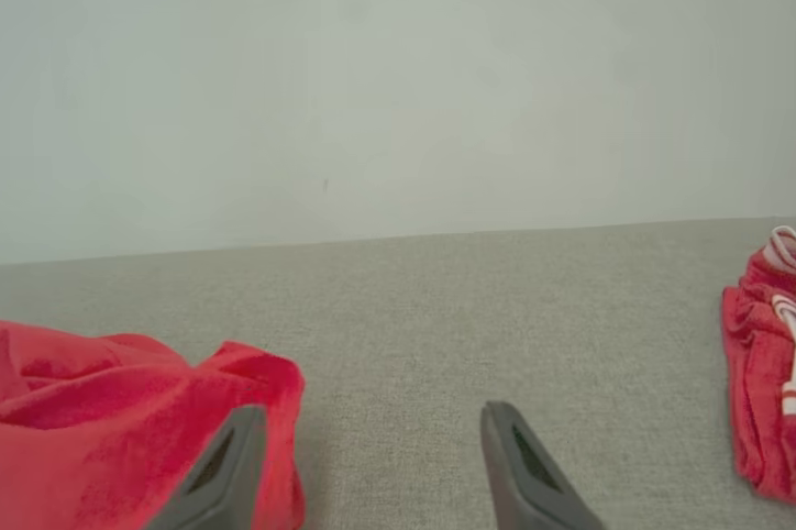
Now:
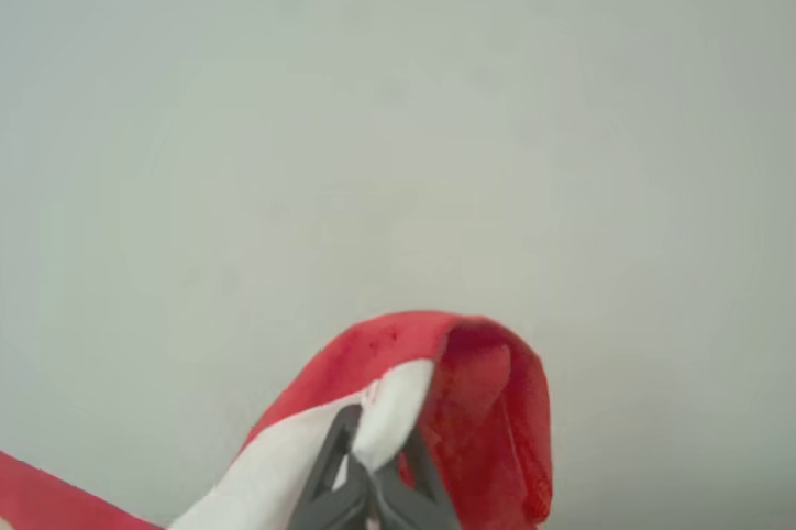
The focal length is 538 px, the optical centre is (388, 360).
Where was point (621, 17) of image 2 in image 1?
out of view
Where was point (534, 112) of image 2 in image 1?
out of view
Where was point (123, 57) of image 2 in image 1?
out of view
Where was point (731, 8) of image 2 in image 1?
out of view
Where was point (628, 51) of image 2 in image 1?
out of view
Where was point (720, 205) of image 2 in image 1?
out of view
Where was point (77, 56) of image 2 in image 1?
out of view
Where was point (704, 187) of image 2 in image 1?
out of view
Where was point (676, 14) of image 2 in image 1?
out of view
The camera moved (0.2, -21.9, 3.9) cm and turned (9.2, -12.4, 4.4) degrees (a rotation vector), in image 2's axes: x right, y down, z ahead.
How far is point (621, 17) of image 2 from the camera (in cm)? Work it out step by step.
In image 1: out of view, so can't triangulate
Depth ≈ 36.3 cm
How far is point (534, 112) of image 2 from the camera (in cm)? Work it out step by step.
In image 1: out of view, so can't triangulate
Depth ≈ 39.9 cm
